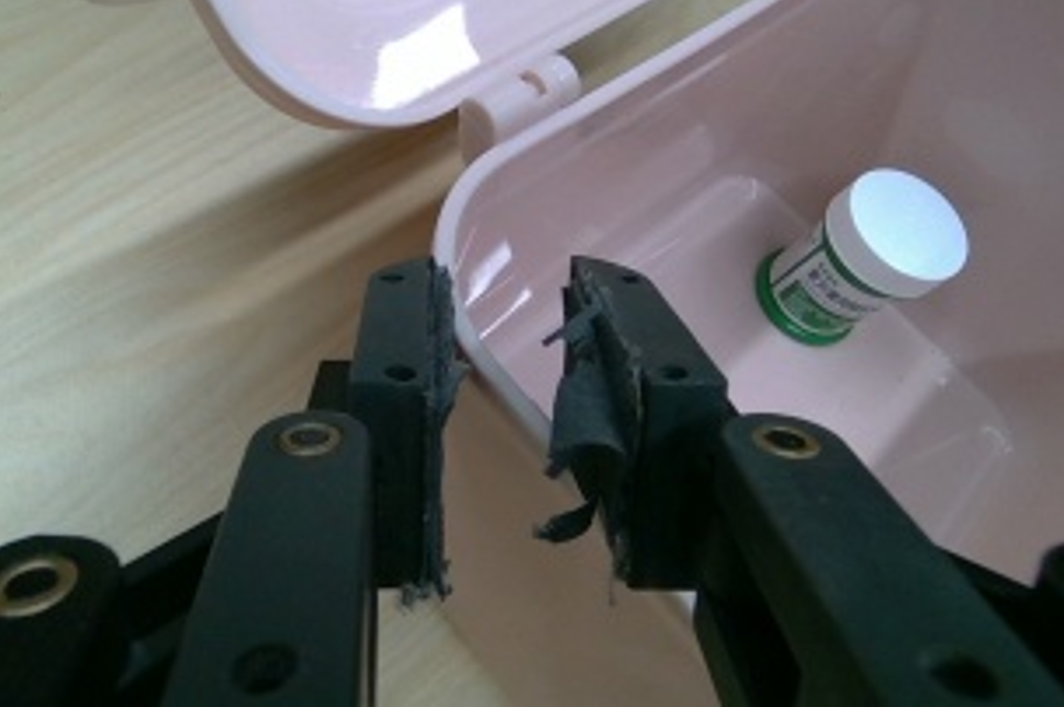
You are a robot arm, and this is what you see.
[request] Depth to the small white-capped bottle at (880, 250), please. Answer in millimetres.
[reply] 228 millimetres
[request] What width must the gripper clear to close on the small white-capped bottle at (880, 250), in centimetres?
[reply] 3.2 centimetres
